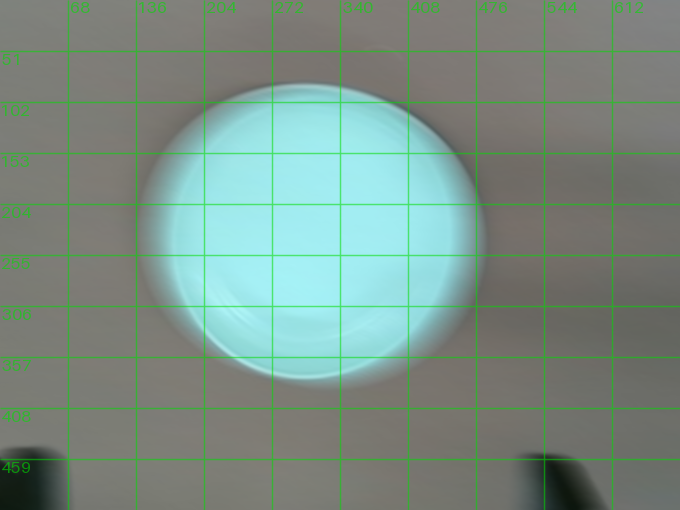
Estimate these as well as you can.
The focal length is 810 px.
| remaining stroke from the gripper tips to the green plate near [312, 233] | 36.8 cm |
